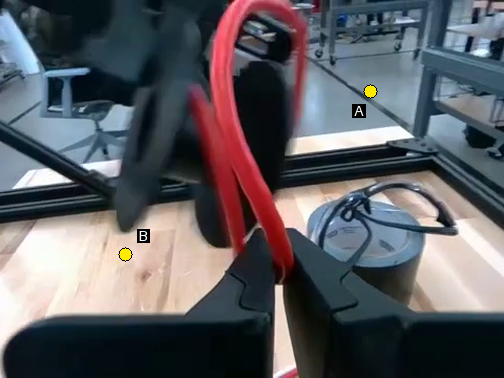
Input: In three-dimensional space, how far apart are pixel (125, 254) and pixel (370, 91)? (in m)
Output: 3.50
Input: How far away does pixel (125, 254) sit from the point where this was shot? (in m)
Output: 0.43
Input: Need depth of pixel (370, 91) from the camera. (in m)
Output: 3.48
